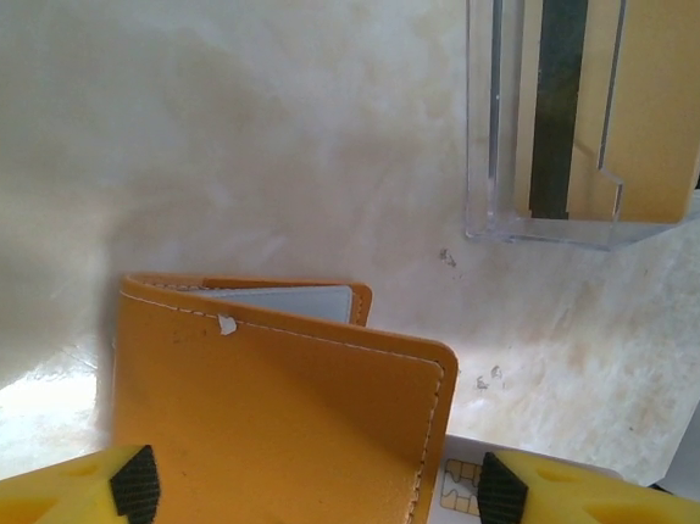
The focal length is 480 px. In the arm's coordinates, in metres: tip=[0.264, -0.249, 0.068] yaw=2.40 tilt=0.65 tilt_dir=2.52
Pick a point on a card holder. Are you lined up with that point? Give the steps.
Card holder: at (276, 416)
Where the gripper would land if lowered vertically: (300, 453)
Error right in the image ≈ -0.001 m
Error up in the image ≈ 0.006 m
Image right, in the arm's axes = (cos(yaw), sin(yaw)) = (cos(2.40), sin(2.40)) = (-0.737, 0.675)
Image up, in the arm's axes = (-sin(yaw), cos(yaw)) = (-0.675, -0.737)
Move = error right × image right + error up × image up = -0.001 × (-0.737, 0.675) + 0.006 × (-0.675, -0.737) = (-0.003, -0.005) m
New position = tip + move = (0.264, -0.249) + (-0.003, -0.005) = (0.261, -0.254) m
Length of the move = √((-0.003)² + (-0.005)²) = 0.006 m
Lined up (within 0.02 m)? 0.006 < 0.02, so yes
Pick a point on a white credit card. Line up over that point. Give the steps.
White credit card: at (460, 494)
Where the gripper would land if lowered vertically: (300, 453)
Error right in the image ≈ 0.024 m
Error up in the image ≈ -0.007 m
Image right, in the arm's axes = (cos(yaw), sin(yaw)) = (cos(2.40), sin(2.40)) = (-0.737, 0.675)
Image up, in the arm's axes = (-sin(yaw), cos(yaw)) = (-0.675, -0.737)
Move = error right × image right + error up × image up = 0.024 × (-0.737, 0.675) + (-0.007) × (-0.675, -0.737) = (-0.013, 0.021) m
New position = tip + move = (0.264, -0.249) + (-0.013, 0.021) = (0.251, -0.228) m
Length of the move = √((-0.013)² + 0.021²) = 0.025 m
Lined up before the move (within 0.02 m)? 0.025 ≥ 0.02, so no
